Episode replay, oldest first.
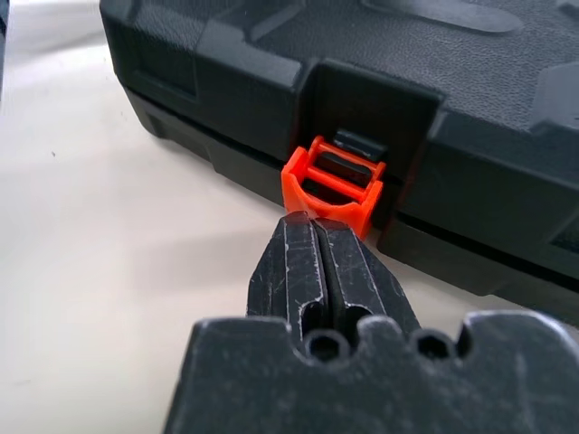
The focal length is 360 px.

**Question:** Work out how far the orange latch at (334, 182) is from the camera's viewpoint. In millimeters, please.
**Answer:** It's roughly 102 millimeters from the lens.

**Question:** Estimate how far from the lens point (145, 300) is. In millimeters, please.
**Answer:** About 120 millimeters.

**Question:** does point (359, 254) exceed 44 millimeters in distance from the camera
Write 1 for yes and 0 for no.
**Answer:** 1

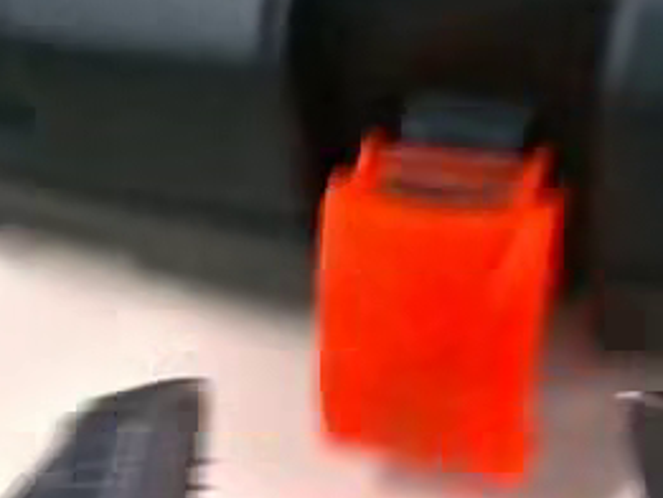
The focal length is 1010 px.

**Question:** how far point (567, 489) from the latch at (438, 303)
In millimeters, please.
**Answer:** Just about 39 millimeters.

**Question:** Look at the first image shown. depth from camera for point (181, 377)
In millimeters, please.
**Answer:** Somewhere near 42 millimeters.

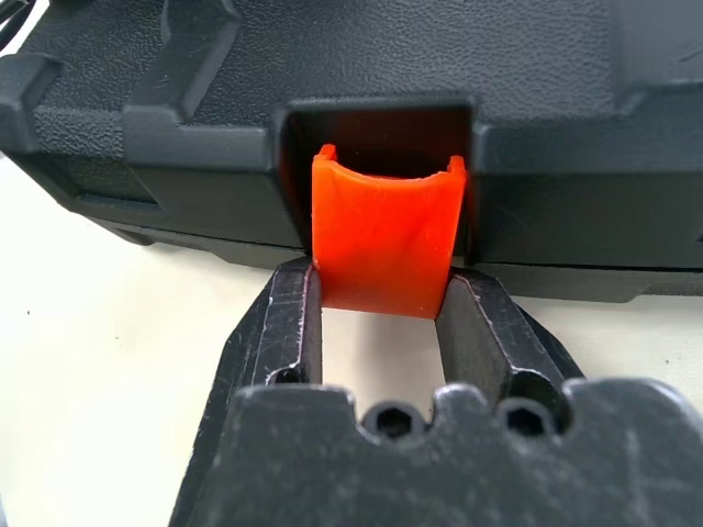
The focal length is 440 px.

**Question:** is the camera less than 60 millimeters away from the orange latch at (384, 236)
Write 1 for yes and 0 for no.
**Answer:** 0

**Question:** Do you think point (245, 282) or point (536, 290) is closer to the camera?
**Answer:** Closer: point (536, 290)

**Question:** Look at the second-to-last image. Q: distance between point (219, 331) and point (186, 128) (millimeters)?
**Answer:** About 44 millimeters, straight-line.

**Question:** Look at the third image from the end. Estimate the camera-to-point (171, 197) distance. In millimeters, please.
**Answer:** About 147 millimeters from the camera.

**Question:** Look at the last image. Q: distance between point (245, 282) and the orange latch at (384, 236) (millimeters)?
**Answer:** They're about 70 millimeters apart.

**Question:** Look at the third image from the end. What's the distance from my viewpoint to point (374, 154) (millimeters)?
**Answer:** I'd say 103 millimeters.

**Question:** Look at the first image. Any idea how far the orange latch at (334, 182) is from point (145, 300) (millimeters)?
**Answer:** It's about 75 millimeters.

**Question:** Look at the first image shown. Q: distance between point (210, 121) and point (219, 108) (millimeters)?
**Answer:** Roughly 9 millimeters.

